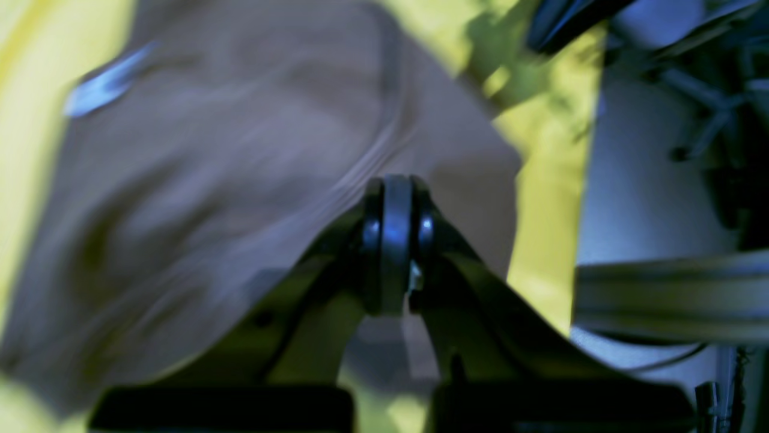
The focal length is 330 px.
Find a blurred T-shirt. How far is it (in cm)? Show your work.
Pixel: (228, 181)
Opposite edges: (39, 228), (468, 93)
Span in pixels = sqrt((468 - 39)**2 + (228 - 93)**2) = 450 px
True span ~ 26.8 cm
Distance = focal length * true span / span in pixels = 330 * 26.8 / 450 = 19.7 cm
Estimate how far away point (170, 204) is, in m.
0.174
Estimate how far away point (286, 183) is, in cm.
19.5
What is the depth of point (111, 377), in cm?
15.2
